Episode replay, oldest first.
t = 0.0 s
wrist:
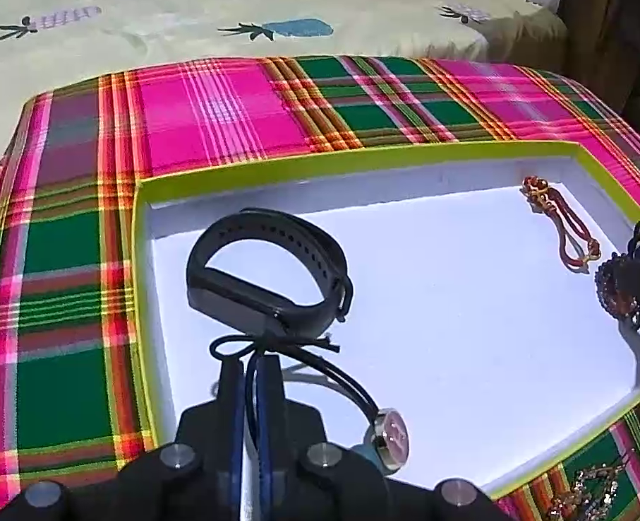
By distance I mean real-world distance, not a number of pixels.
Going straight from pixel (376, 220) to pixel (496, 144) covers 3.5 inches.
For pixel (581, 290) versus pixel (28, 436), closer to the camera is pixel (28, 436).
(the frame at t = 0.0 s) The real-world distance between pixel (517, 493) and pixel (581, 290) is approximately 4.8 inches.
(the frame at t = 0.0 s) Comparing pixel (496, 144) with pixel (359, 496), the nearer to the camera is pixel (359, 496).
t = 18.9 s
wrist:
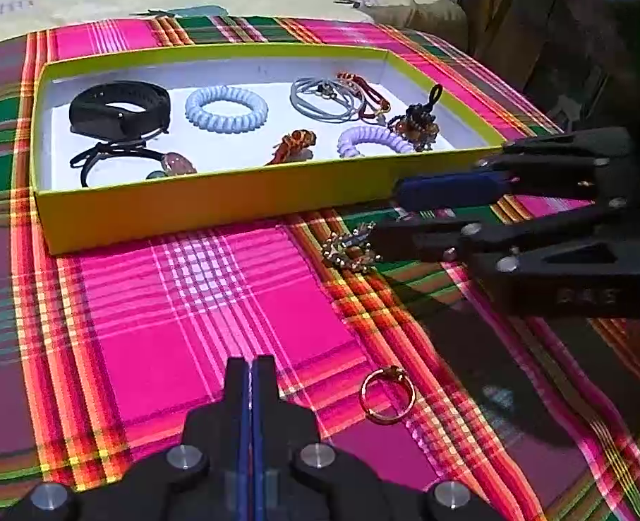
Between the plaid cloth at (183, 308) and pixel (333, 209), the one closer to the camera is the plaid cloth at (183, 308).
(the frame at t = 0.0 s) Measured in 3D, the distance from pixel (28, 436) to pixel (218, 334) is 3.2 inches.
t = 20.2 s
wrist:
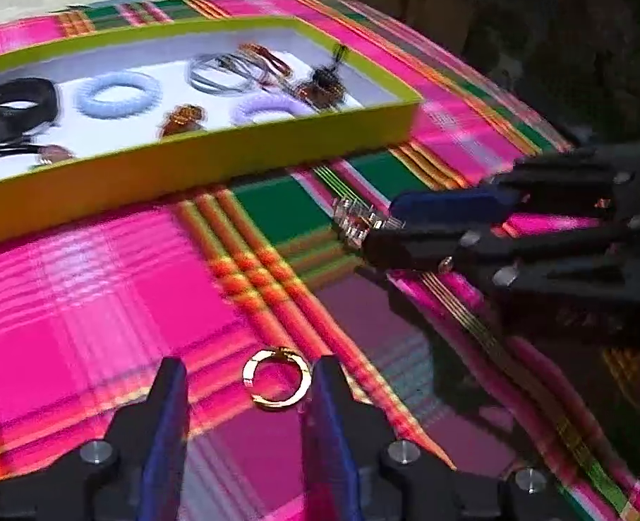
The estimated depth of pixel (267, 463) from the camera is 4.9 inches.
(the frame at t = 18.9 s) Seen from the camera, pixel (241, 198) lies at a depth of 7.4 inches.
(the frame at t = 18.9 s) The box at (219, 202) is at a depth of 7.2 inches.
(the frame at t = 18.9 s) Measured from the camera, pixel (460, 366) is 7.0 inches away.
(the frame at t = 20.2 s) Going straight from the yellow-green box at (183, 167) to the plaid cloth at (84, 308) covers 3.0 inches.
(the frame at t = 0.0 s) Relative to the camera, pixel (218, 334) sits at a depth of 6.3 inches.
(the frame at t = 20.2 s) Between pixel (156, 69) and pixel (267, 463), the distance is 10.6 inches.
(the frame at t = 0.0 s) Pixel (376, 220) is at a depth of 8.4 inches.
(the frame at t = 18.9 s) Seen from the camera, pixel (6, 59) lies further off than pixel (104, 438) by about 6.2 inches.
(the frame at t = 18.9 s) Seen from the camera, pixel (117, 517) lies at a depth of 2.2 inches.
